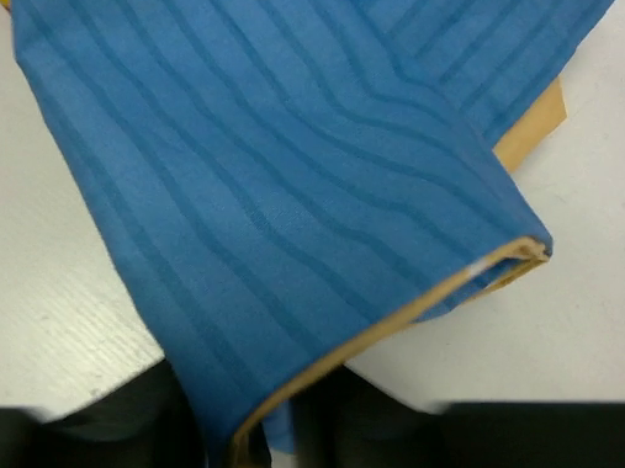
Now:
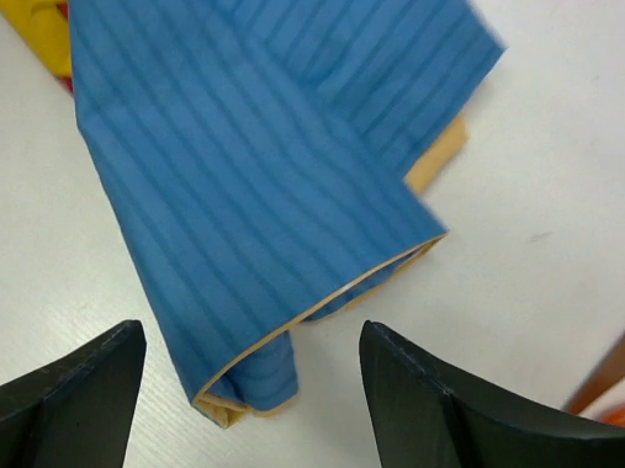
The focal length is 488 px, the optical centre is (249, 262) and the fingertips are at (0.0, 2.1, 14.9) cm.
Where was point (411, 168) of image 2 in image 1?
[495, 144]
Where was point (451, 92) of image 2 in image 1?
[552, 44]
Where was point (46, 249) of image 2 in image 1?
out of view
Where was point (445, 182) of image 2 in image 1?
[532, 169]
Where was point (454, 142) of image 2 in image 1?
[547, 117]
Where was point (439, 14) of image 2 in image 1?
out of view
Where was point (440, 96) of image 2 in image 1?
[537, 48]
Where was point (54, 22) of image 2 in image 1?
out of view
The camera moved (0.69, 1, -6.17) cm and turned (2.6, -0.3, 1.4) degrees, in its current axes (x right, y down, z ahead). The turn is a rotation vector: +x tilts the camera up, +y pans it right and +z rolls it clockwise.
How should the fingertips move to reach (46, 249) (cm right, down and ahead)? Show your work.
Match in image 1: out of view, so can't triangulate
Depth ≈ 26.1 cm
Right of the camera = (x - centre x) · depth / focal length = (46 - 249) · 26.1 / 488 = -10.9 cm
Down from the camera = (y - centre y) · depth / focal length = (249 - 262) · 26.1 / 488 = -0.7 cm
Offset = (right, down, depth) - fingertips = (-10.9, -0.7, 26.1) - (0.0, 2.1, 14.9) = (-10.9, -2.8, 11.2) cm
Would closing now pinch that exact spot? no
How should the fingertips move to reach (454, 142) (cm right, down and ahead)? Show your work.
Match in image 1: (547, 117)
Lens distortion: small
Corrected for the turn = (547, 117) rotated by (-2.6, 0.3, -1.4) degrees = (543, 133)
Shift in x = 543 - 454 = 89 px
Pixels from centre = 543 - 249 = 294 px
Depth = (focal length · move right - pixels from centre · move ahead) / shift = (488 · 0.69 - 294 · (-6.17)) / 89 = (336.72 - (-1813.98)) / 89 = 2150.7 / 89 = 24.2 cm
Right of the camera = (x - centre x) · depth / focal length = (454 - 249) · 24.2 / 488 = 10.2 cm
Down from the camera = (y - centre y) · depth / focal length = (142 - 262) · 24.2 / 488 = -6.0 cm
Offset = (right, down, depth) - fingertips = (10.2, -6.0, 24.2) - (0.0, 2.1, 14.9) = (10.2, -8.1, 9.3) cm
Would closing now pinch that exact spot? no
